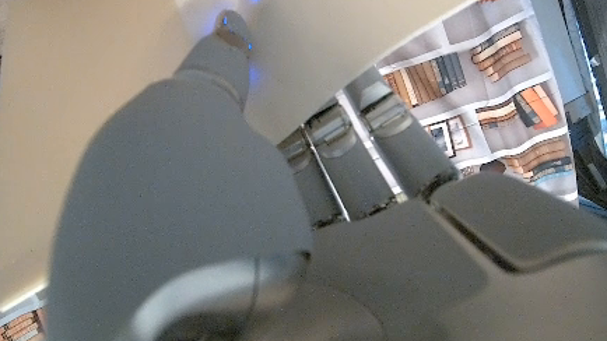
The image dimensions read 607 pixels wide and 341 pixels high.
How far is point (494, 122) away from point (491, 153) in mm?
80

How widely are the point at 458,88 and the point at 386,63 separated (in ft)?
0.682

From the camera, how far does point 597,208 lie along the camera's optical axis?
190.1cm

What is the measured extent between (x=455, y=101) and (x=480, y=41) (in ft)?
0.491

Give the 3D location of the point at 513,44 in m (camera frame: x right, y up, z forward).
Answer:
(0.543, 0.304, 0.820)

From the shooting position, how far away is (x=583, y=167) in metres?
1.827

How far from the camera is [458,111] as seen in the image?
0.869 m

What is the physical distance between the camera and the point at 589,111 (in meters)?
1.686

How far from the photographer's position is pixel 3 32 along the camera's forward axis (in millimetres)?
291

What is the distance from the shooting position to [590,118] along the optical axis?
5.572ft

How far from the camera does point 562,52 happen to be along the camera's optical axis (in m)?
1.623

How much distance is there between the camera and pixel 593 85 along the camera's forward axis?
160.0 cm

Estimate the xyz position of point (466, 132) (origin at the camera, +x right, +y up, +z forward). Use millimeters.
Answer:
(446, 100, 879)

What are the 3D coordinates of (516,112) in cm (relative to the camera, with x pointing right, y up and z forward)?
(56.9, 14.6, 86.0)

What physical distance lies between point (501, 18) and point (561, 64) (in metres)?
1.157

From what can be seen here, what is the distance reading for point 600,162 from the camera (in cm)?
176.6
